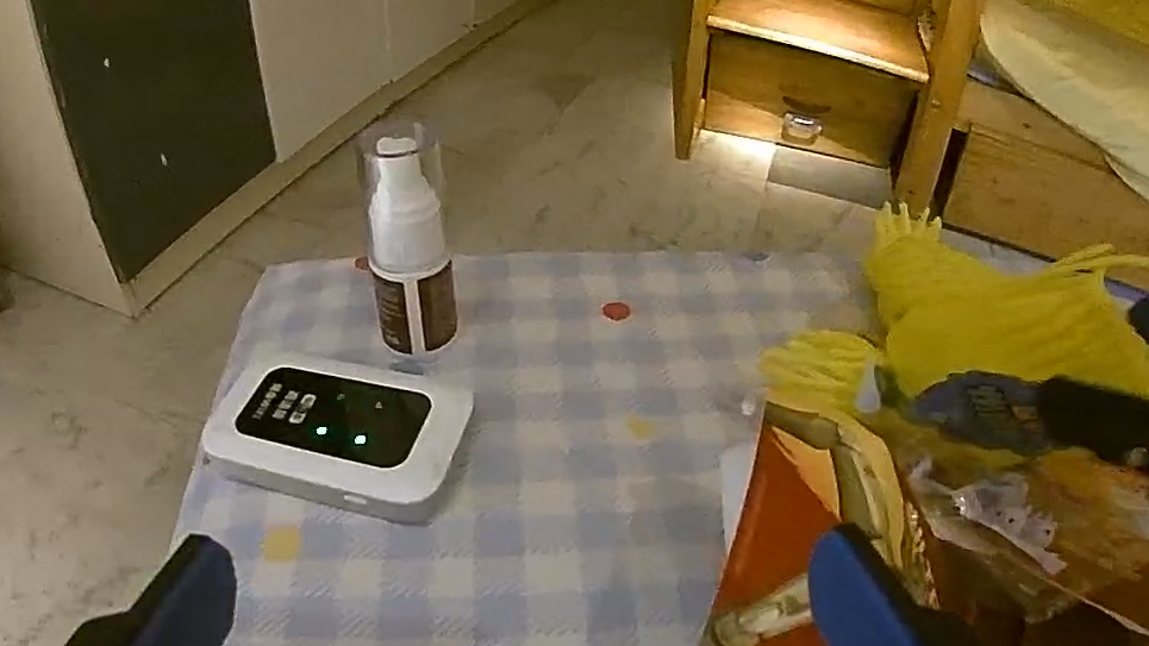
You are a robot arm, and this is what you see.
> For a 0.5 inches opening, is the small bottle narrow enough? Reply YES or NO.
NO
> How far from the camera would you say the small bottle is?
11.1 inches
